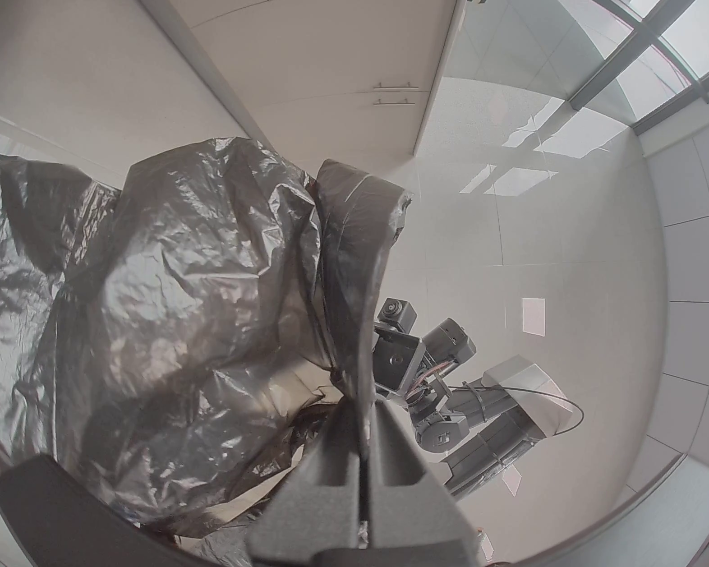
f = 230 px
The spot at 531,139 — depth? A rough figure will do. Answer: 1.00 m
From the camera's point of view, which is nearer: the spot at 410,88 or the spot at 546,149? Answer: The spot at 410,88
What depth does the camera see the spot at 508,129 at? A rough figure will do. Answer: 1.01 m
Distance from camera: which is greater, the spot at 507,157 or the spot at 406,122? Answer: The spot at 507,157
